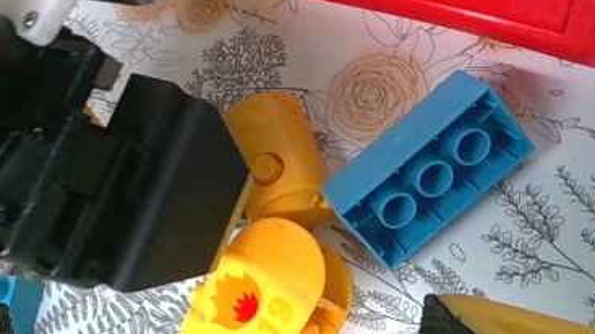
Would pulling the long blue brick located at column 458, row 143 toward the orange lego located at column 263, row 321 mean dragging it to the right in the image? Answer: no
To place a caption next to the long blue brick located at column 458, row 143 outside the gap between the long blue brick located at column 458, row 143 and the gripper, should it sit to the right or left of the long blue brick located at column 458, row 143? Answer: right
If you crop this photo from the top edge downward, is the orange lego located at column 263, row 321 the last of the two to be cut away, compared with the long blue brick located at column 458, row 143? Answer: yes
